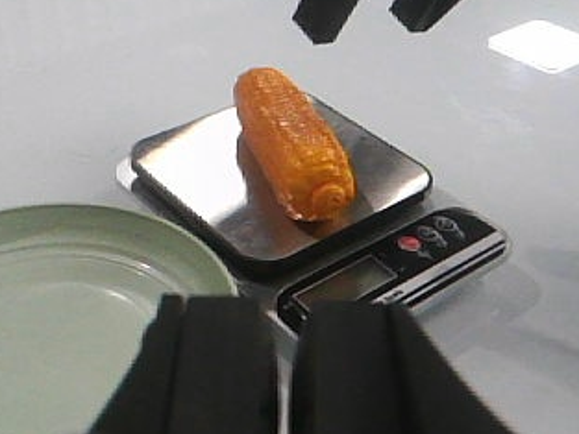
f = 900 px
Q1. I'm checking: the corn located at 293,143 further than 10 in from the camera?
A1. Yes

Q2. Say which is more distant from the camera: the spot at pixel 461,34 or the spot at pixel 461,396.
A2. The spot at pixel 461,34

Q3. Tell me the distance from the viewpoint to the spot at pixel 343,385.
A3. 3.8 in

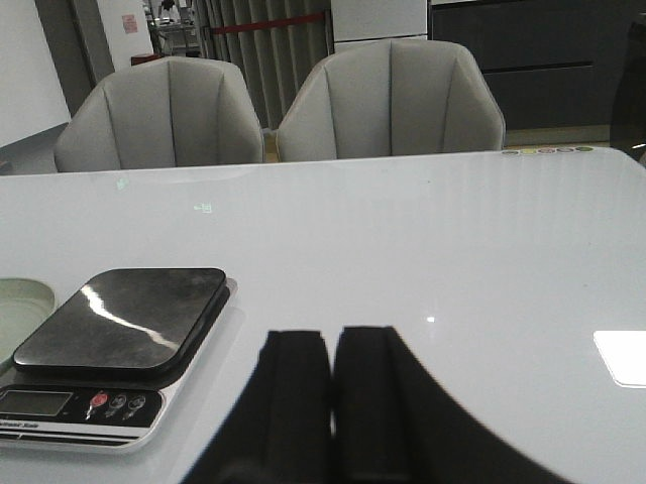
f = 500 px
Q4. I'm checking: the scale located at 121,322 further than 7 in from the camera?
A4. Yes

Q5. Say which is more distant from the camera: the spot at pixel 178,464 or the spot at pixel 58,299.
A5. The spot at pixel 58,299

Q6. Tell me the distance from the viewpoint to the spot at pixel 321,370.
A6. 4.2 in

